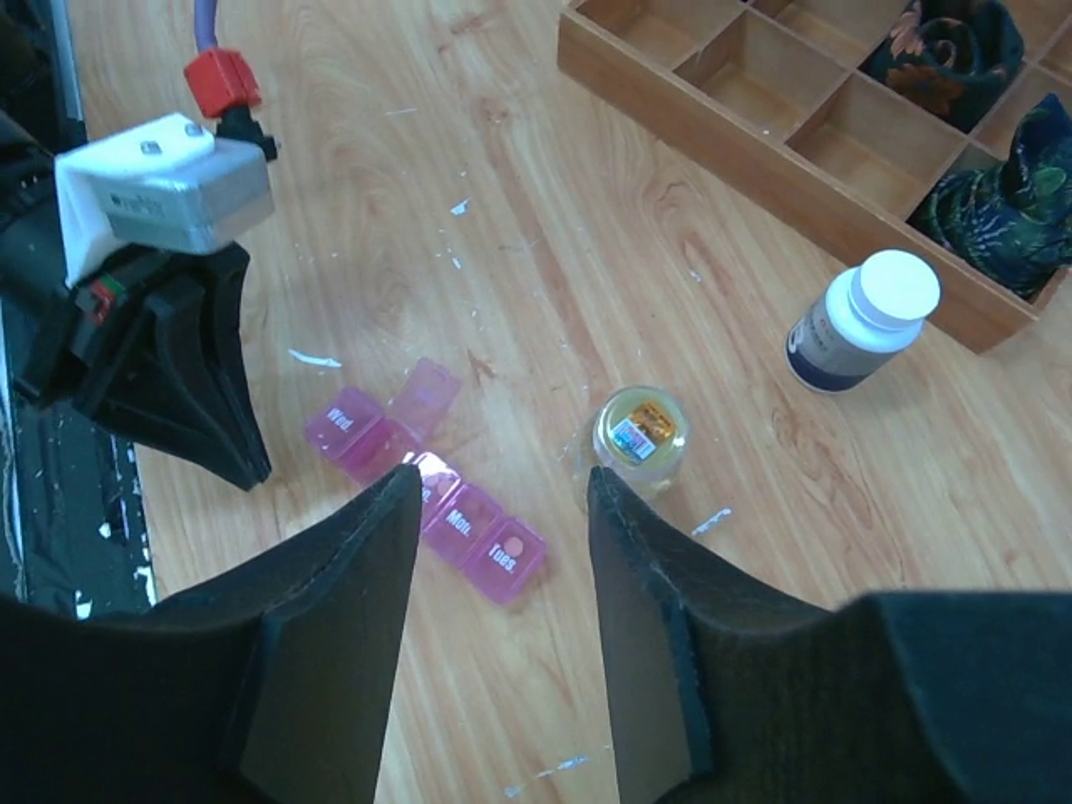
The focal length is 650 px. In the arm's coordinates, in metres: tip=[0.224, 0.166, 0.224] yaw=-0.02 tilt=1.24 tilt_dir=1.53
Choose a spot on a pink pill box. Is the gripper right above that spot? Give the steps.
Pink pill box: at (496, 551)
Spot straight below the gripper: (502, 575)
Offset right in the image ≈ -0.002 m
Offset up in the image ≈ 0.011 m
Image right, in the arm's axes = (cos(yaw), sin(yaw)) = (cos(-0.02), sin(-0.02)) = (1.000, -0.020)
Image up, in the arm's axes = (-sin(yaw), cos(yaw)) = (0.020, 1.000)
Move = offset right · image right + offset up · image up = -0.002 · (1.000, -0.020) + 0.011 · (0.020, 1.000) = (-0.002, 0.011) m
Target = tip + move = (0.224, 0.166) + (-0.002, 0.011) = (0.222, 0.177) m
Distance to move = √((-0.002)² + 0.011²) = 0.011 m
Lined up (within 0.02 m)? 0.011 < 0.02, so yes
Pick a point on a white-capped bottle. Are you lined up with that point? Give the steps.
White-capped bottle: at (868, 317)
Spot straight below the gripper: (502, 575)
Offset right in the image ≈ 0.180 m
Offset up in the image ≈ 0.117 m
Image right, in the arm's axes = (cos(yaw), sin(yaw)) = (cos(-0.02), sin(-0.02)) = (1.000, -0.020)
Image up, in the arm's axes = (-sin(yaw), cos(yaw)) = (0.020, 1.000)
Move = offset right · image right + offset up · image up = 0.180 · (1.000, -0.020) + 0.117 · (0.020, 1.000) = (0.182, 0.113) m
Target = tip + move = (0.224, 0.166) + (0.182, 0.113) = (0.406, 0.279) m
Distance to move = √(0.182² + 0.113²) = 0.214 m
Lined up (within 0.02 m)? 0.214 ≥ 0.02, so no
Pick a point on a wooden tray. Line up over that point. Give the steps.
Wooden tray: at (754, 87)
Spot straight below the gripper: (502, 575)
Offset right in the image ≈ 0.177 m
Offset up in the image ≈ 0.341 m
Image right, in the arm's axes = (cos(yaw), sin(yaw)) = (cos(-0.02), sin(-0.02)) = (1.000, -0.020)
Image up, in the arm's axes = (-sin(yaw), cos(yaw)) = (0.020, 1.000)
Move = offset right · image right + offset up · image up = 0.177 · (1.000, -0.020) + 0.341 · (0.020, 1.000) = (0.184, 0.337) m
Target = tip + move = (0.224, 0.166) + (0.184, 0.337) = (0.408, 0.503) m
Distance to move = √(0.184² + 0.337²) = 0.384 m
Lined up to begin with (within 0.02 m)? 0.384 ≥ 0.02, so no
